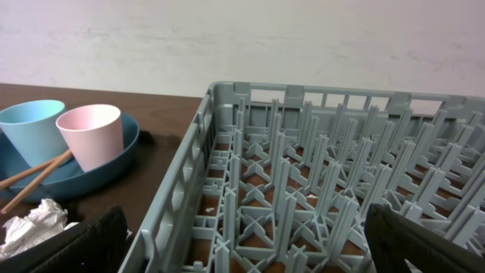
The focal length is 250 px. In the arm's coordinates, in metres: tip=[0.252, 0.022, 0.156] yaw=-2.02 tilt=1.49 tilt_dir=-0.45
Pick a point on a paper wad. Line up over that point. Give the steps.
Paper wad: pixel (34, 221)
Where the gripper would land: below the image
Offset right in the image ≈ -0.203 m
Offset up in the image ≈ 0.102 m
Image right, in the arm's axes = (cos(yaw), sin(yaw)) = (cos(-2.02), sin(-2.02)) = (-0.434, -0.901)
Image up, in the arm's axes = (-sin(yaw), cos(yaw)) = (0.901, -0.434)
Move = offset right × image right + offset up × image up = -0.203 × (-0.434, -0.901) + 0.102 × (0.901, -0.434) = (0.180, 0.139) m
New position = tip + move = (0.252, 0.022) + (0.180, 0.139) = (0.432, 0.161) m
Length of the move = √(0.180² + 0.139²) = 0.227 m
Lined up already (within 0.02 m)? 0.227 ≥ 0.02, so no
